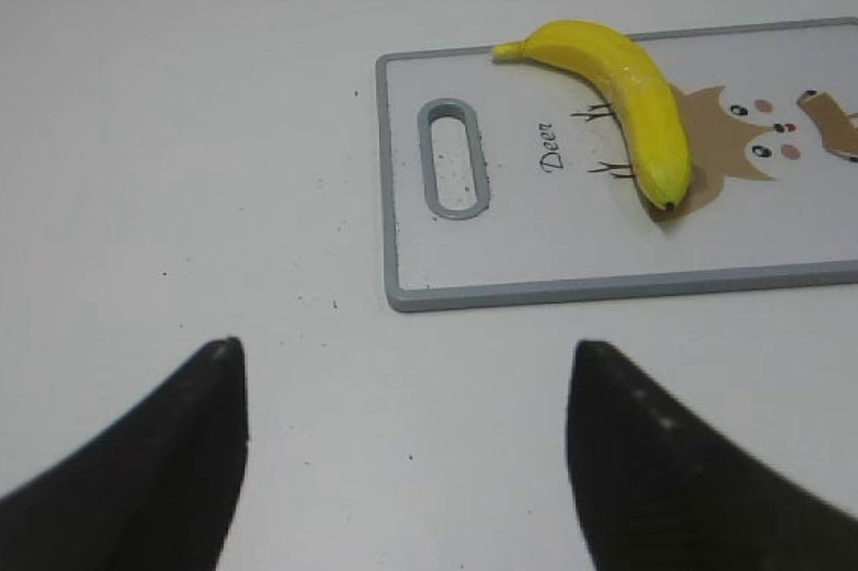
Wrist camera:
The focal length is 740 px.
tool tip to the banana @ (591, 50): 42 centimeters
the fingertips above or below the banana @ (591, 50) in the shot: below
